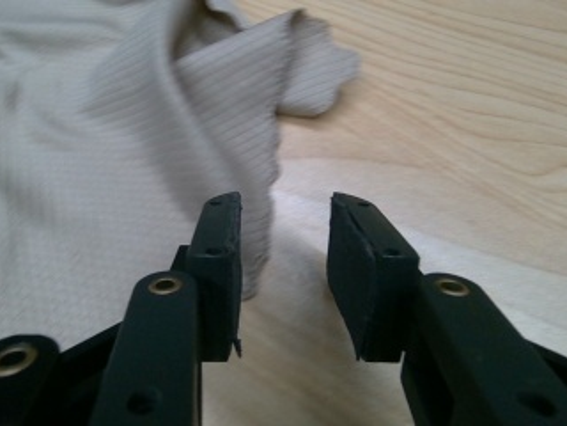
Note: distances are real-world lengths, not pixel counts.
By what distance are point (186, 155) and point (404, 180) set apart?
2.95 inches

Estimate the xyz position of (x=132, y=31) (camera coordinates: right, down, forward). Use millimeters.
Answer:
(-65, -77, 159)

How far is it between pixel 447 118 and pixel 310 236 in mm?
67

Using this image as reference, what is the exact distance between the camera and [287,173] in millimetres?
132

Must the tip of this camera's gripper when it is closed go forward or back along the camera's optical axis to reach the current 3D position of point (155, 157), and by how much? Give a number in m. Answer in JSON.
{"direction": "forward", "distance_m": 0.022}

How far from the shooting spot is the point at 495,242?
12.1cm

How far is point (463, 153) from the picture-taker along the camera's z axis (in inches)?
5.28

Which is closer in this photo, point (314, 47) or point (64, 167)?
point (64, 167)

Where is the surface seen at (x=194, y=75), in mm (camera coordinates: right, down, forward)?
(-36, -55, 150)

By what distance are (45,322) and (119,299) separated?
23 mm

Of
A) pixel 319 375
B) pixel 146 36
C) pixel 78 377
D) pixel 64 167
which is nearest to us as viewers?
pixel 78 377

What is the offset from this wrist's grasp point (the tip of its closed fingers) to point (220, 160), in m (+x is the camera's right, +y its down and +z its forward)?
(-0.022, -0.025, 0.021)

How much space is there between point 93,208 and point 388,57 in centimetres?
12.4

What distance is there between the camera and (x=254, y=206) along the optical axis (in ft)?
0.414

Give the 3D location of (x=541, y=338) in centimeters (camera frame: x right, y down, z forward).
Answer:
(6.9, 3.4, 10.9)

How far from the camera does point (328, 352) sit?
4.22 inches

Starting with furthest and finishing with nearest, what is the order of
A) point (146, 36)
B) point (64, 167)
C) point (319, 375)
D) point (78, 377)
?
point (146, 36) > point (64, 167) > point (319, 375) > point (78, 377)

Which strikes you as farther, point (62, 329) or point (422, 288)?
point (62, 329)

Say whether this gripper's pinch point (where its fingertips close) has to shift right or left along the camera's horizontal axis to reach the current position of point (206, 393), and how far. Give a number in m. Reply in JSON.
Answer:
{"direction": "left", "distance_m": 0.021}

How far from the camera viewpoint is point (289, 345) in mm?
108

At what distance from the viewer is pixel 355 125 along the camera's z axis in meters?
0.140

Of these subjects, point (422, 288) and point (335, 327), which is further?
point (335, 327)

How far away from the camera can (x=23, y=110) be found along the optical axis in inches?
5.69

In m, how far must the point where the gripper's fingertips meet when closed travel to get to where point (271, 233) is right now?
0.010

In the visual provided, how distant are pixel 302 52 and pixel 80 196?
101 mm

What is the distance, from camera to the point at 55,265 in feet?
0.387

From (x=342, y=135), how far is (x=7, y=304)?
0.122 meters
